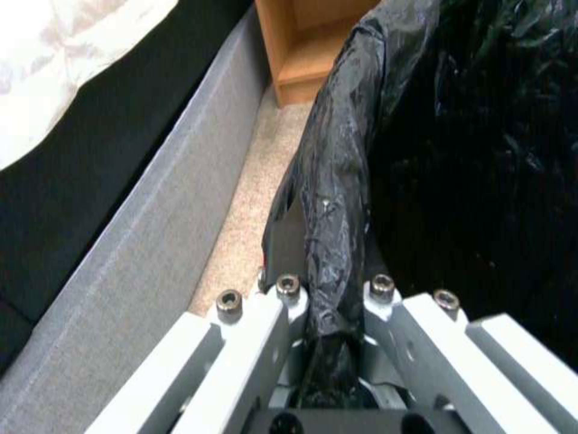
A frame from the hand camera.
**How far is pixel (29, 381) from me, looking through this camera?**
About 31.1 centimeters.

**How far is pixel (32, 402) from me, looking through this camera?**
About 31.2 centimeters.

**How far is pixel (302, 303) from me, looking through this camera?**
About 9.2 centimeters.

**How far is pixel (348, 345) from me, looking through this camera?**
About 8.6 centimeters.

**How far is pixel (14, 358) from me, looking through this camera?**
About 31.9 centimeters.

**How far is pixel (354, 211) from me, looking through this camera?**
About 9.8 centimeters.

